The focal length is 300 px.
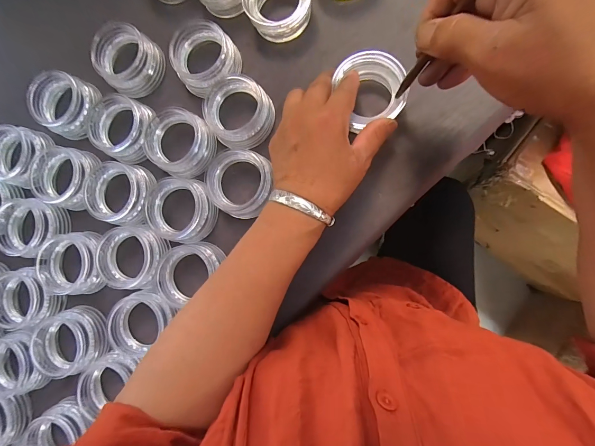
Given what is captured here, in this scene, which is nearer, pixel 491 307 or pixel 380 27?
pixel 380 27

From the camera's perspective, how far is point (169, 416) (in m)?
0.187

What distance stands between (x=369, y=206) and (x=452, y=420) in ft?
0.579

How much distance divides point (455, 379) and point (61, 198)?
0.386 metres

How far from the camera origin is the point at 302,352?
0.727 feet

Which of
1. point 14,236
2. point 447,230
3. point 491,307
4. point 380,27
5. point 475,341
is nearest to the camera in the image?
point 475,341

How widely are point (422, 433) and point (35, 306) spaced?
14.69 inches

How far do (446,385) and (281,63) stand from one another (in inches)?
12.61

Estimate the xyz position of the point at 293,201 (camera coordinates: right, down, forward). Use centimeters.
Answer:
(-0.3, -1.7, 23.1)

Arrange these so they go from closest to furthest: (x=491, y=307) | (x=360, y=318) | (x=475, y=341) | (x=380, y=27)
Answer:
1. (x=475, y=341)
2. (x=360, y=318)
3. (x=380, y=27)
4. (x=491, y=307)

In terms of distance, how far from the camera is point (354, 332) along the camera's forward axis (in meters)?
0.233

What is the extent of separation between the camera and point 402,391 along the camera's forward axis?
0.185 m

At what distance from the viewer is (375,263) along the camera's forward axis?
486 mm

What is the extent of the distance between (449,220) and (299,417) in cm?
44.6

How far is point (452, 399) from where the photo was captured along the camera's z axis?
6.83 inches

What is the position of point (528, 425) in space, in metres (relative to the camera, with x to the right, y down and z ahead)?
(0.123, 0.108, 0.158)

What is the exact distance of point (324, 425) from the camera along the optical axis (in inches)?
6.74

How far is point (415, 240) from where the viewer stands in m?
0.515

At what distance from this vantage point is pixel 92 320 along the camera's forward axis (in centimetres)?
31.2

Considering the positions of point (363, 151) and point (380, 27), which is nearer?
point (363, 151)

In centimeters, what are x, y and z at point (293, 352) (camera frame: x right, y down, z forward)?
(-0.3, 9.7, 22.2)

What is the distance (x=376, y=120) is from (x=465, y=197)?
347 mm

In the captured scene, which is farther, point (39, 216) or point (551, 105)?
point (39, 216)
